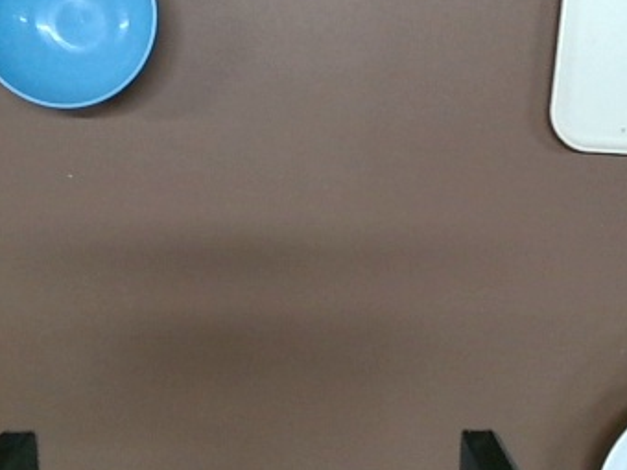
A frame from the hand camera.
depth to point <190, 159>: 57.4 centimeters
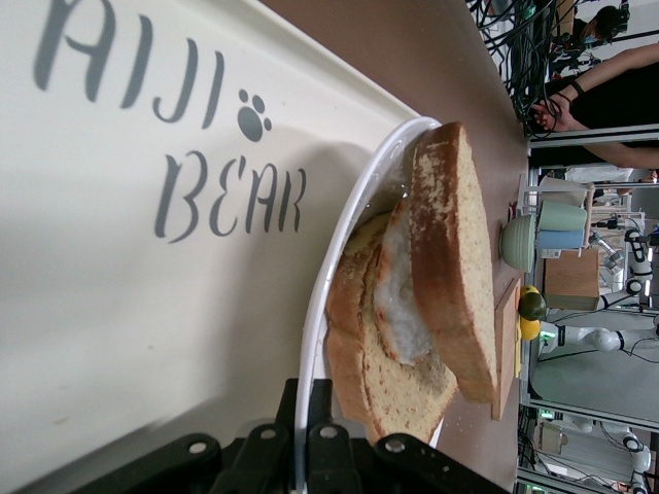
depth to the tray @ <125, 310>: 11.6 centimeters
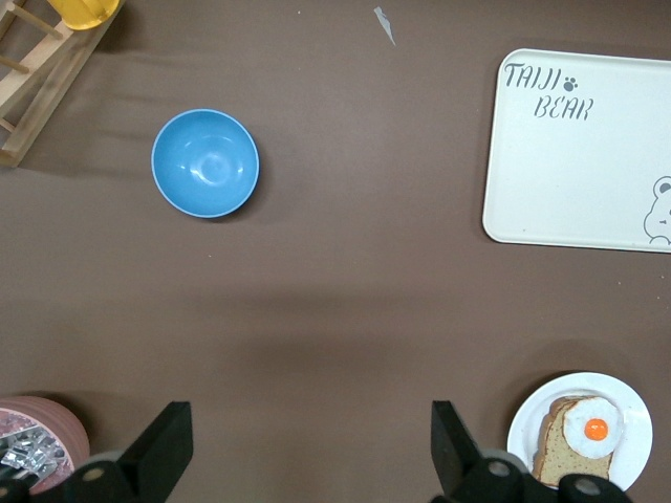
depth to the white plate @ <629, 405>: 60.8 centimeters
